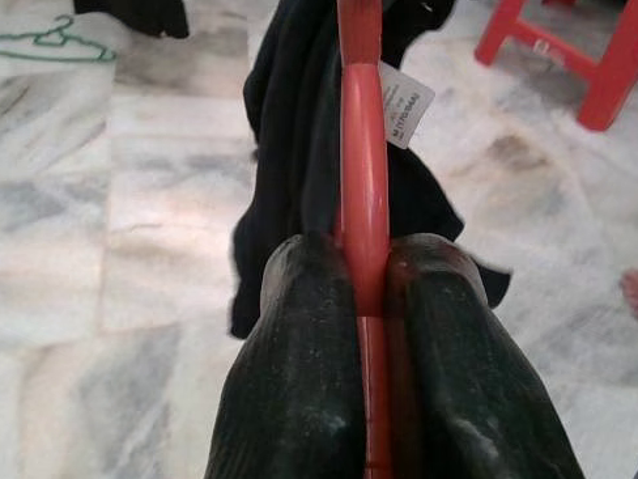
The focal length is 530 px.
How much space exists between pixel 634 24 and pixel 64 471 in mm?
1133

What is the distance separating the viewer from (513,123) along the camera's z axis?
40.55 inches

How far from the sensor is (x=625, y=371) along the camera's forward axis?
0.810 m

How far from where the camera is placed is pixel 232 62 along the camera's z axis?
42.57 inches

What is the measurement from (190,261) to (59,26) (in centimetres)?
67.8

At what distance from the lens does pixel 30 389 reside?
2.508 ft

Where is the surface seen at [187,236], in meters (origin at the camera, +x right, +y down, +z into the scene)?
(-0.220, -0.006, 0.886)

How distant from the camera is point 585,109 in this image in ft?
3.334

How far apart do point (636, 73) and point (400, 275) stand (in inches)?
41.97

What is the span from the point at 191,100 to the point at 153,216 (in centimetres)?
26.9

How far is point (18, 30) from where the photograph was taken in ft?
3.730

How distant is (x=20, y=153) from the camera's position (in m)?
0.968

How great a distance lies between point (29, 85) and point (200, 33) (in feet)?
1.195

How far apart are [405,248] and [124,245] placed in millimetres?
855

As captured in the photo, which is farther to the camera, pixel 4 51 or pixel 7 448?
pixel 4 51

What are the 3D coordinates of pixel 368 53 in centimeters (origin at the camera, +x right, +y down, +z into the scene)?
(1.0, -3.9, 10.8)

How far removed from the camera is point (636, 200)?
947 mm

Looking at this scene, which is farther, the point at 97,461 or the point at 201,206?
the point at 201,206

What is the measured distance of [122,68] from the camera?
1.075 meters

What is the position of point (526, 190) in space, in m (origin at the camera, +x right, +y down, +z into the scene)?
(0.379, -0.090, 0.953)

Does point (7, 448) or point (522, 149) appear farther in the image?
point (522, 149)
